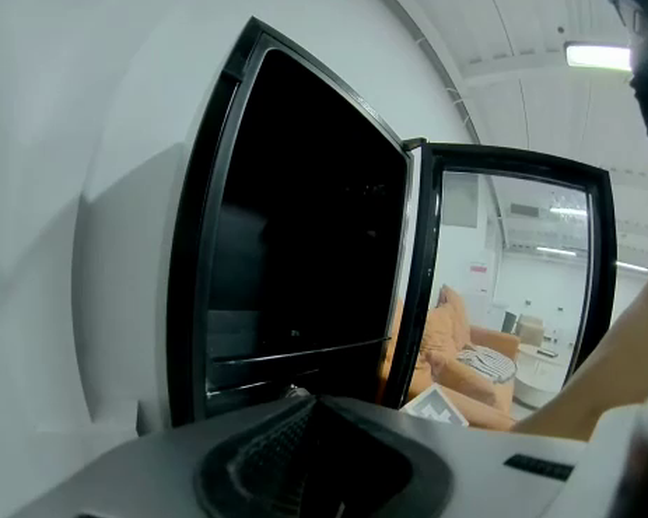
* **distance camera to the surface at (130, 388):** 320 millimeters
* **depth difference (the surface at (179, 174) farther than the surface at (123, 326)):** 90 millimeters
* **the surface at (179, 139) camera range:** 413 millimeters
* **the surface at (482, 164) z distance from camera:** 338 millimeters
